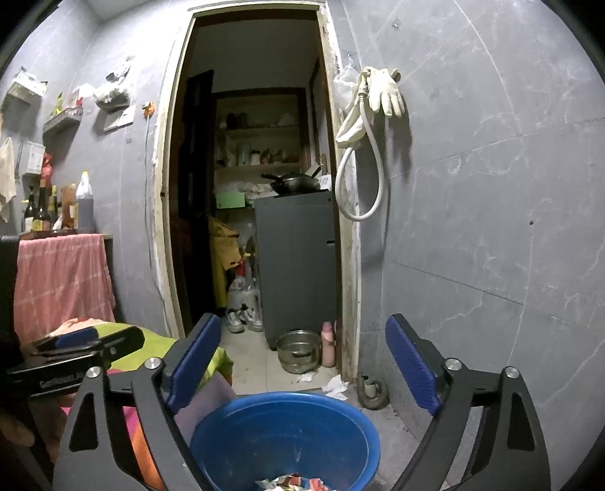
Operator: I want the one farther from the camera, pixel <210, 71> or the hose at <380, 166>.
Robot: Pixel <210, 71>.
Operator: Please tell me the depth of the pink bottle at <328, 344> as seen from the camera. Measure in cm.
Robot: About 103.6 centimeters.
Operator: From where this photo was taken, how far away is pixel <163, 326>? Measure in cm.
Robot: About 77.3 centimeters.
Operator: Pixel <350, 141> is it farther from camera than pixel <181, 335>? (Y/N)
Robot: N.
